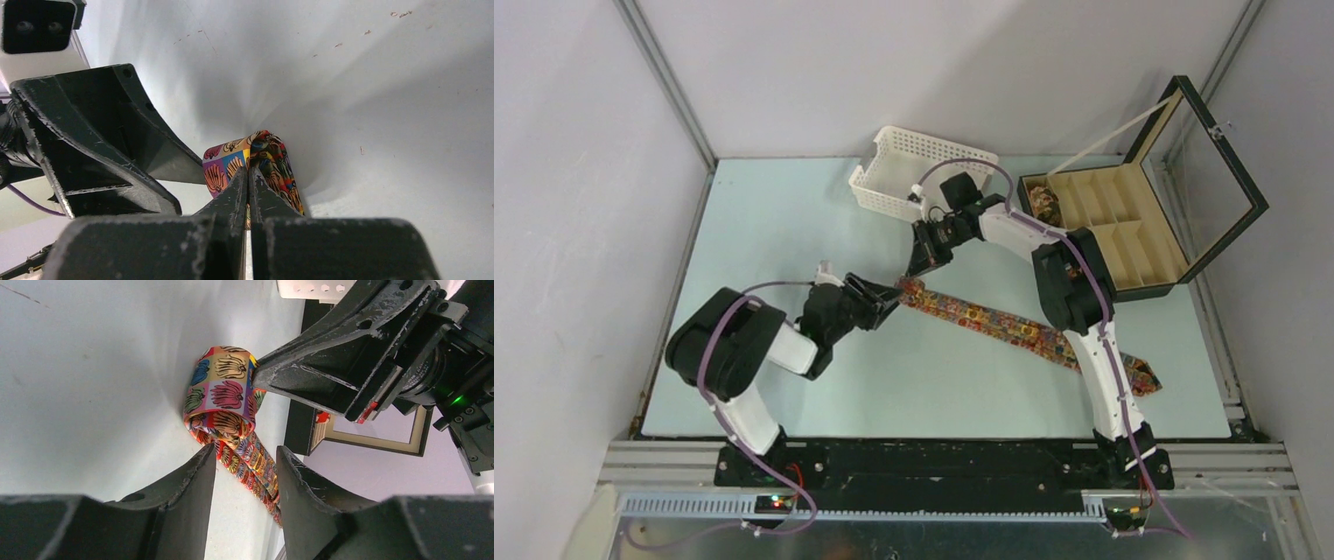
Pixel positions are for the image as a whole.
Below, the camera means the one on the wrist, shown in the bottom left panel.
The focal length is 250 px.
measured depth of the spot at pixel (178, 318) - 147 millimeters.
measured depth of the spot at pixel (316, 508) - 60 millimeters.
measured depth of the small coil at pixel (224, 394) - 143 millimeters.
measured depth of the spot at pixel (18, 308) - 78 millimeters.
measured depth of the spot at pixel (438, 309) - 156 millimeters.
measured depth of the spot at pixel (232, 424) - 148 millimeters.
